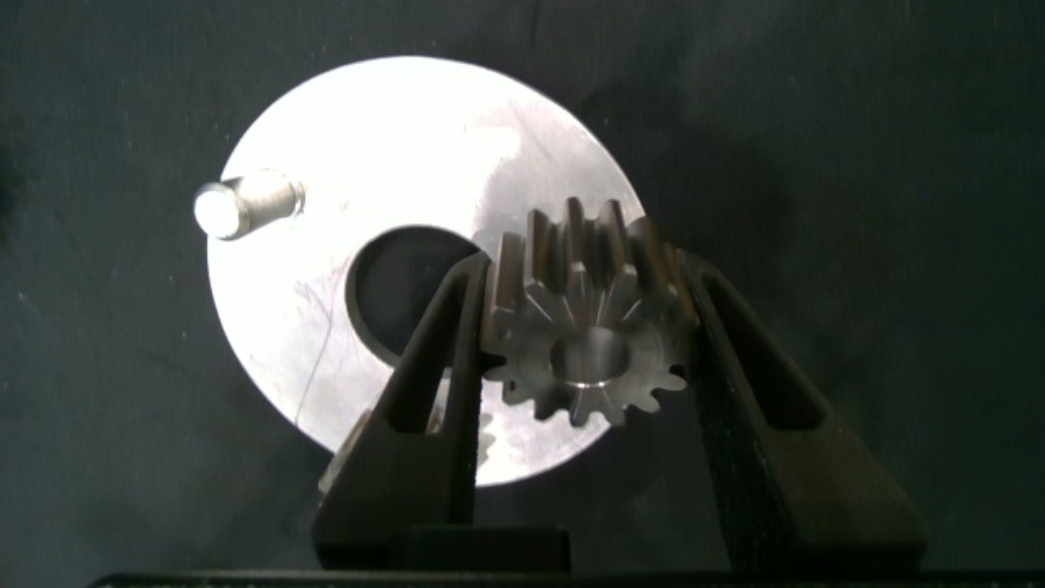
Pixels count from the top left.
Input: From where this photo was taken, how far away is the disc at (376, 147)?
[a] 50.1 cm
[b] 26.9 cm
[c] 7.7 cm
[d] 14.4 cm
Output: d
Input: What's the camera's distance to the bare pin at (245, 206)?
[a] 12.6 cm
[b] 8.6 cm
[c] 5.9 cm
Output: a
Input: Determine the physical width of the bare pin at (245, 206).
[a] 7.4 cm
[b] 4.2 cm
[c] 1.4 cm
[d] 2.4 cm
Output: c
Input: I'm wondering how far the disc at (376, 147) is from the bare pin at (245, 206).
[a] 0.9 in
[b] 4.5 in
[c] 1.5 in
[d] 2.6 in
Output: c
